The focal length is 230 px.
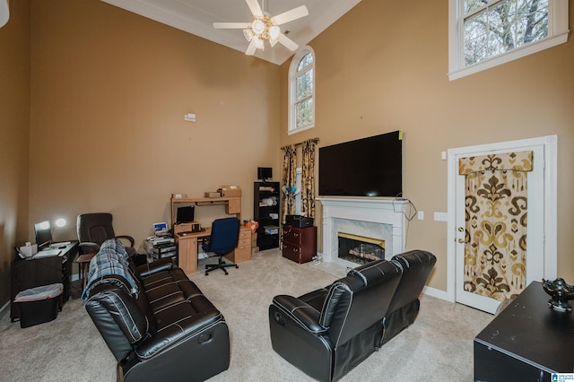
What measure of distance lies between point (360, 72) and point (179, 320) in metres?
4.79

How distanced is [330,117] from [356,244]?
2.80 meters

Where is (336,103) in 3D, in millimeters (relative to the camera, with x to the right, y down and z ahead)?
(1062, -1866, 4957)

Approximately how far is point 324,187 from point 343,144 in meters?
1.03

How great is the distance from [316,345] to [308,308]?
10.5 inches

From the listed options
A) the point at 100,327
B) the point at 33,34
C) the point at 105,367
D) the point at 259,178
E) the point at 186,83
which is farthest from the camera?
the point at 259,178

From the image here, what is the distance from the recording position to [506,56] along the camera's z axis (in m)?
2.77

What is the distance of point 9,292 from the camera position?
3.12 meters

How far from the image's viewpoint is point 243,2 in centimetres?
476

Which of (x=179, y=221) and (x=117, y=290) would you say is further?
(x=179, y=221)

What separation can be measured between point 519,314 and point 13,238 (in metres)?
5.73

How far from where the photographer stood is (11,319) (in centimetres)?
276

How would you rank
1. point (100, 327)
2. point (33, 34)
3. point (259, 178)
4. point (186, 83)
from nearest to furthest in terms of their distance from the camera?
point (100, 327)
point (33, 34)
point (186, 83)
point (259, 178)

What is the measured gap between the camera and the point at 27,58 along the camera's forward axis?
3.64 metres

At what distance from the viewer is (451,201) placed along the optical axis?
3.25 meters

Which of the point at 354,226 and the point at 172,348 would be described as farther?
the point at 354,226

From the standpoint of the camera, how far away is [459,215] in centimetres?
320

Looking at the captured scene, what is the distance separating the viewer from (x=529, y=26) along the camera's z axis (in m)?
2.72

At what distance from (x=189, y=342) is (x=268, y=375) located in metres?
0.76

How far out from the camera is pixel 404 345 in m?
2.34

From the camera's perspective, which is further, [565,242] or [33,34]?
[33,34]

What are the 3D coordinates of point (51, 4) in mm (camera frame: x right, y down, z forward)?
(-3951, -3123, 3898)

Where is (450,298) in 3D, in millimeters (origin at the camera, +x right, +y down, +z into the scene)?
(2289, 1499, 3248)
